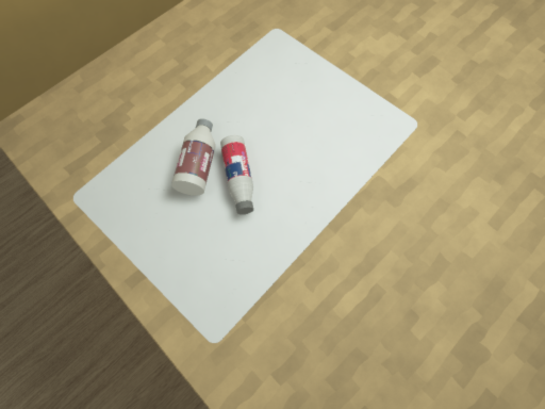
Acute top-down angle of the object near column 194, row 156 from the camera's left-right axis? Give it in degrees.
81
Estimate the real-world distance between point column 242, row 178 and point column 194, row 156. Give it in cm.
9.2
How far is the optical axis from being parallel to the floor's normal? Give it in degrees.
23
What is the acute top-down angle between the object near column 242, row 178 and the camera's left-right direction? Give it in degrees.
78
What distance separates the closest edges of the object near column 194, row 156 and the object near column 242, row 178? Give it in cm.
0.9
